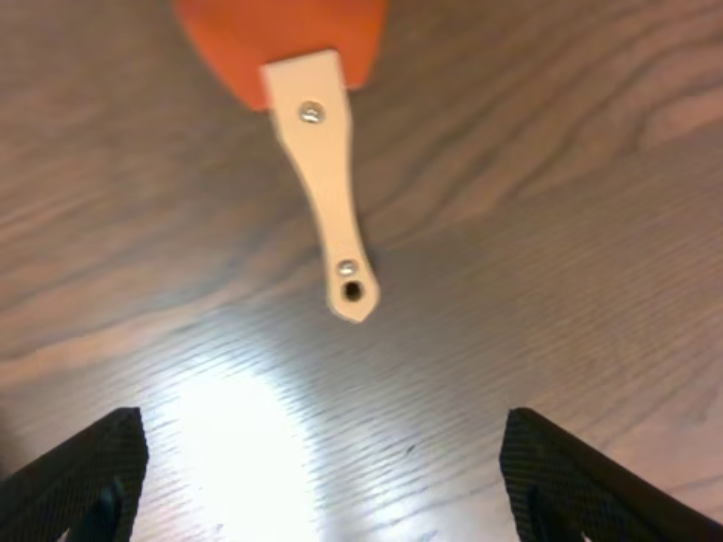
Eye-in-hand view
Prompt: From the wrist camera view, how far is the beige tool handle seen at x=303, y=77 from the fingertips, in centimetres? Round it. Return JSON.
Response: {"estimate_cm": 17}

